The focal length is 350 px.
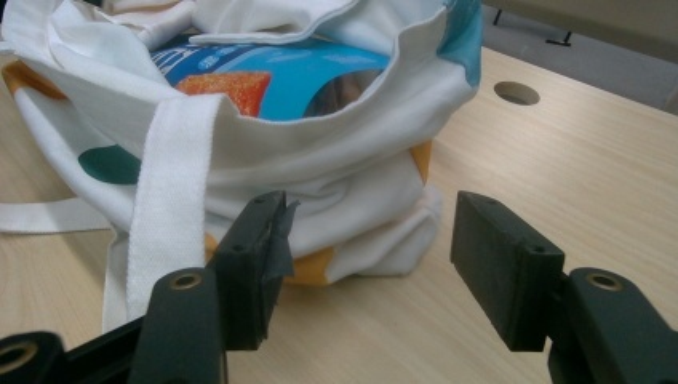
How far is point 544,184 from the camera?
294mm

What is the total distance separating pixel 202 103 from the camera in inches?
4.48

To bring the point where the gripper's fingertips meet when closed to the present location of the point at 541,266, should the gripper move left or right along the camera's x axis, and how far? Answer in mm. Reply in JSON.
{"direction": "right", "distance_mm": 32}

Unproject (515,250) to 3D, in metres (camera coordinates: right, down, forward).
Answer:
(0.037, 0.012, 0.073)

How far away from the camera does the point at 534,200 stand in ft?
0.920

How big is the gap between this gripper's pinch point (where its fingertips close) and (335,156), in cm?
4.3

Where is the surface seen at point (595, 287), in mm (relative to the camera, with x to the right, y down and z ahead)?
(47, 18, 63)

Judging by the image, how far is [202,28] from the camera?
28.4cm

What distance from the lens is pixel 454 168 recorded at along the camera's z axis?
11.79 inches

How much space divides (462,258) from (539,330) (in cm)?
2.7

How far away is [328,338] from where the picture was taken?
198mm

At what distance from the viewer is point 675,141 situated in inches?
13.71

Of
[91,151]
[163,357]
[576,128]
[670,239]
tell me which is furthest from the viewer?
[576,128]

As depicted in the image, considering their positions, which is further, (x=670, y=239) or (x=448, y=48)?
(x=670, y=239)

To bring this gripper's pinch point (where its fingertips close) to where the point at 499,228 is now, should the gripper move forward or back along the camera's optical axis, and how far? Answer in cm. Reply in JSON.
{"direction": "back", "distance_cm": 3.2}

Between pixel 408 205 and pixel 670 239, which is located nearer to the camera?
pixel 408 205

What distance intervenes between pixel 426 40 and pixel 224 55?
0.137 m

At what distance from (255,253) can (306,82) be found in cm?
12.3

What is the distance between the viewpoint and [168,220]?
0.086 m

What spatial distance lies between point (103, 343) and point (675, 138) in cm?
48.8

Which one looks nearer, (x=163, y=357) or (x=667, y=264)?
(x=163, y=357)

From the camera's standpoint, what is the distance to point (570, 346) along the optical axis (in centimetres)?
6.5

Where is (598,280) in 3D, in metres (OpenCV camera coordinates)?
(0.050, 0.017, 0.066)

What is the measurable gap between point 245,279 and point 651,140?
0.439m

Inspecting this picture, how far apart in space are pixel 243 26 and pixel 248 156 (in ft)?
0.587

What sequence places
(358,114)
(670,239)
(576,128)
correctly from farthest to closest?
1. (576,128)
2. (670,239)
3. (358,114)

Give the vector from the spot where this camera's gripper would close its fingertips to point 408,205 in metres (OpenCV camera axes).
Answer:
(0.030, 0.001, 0.078)
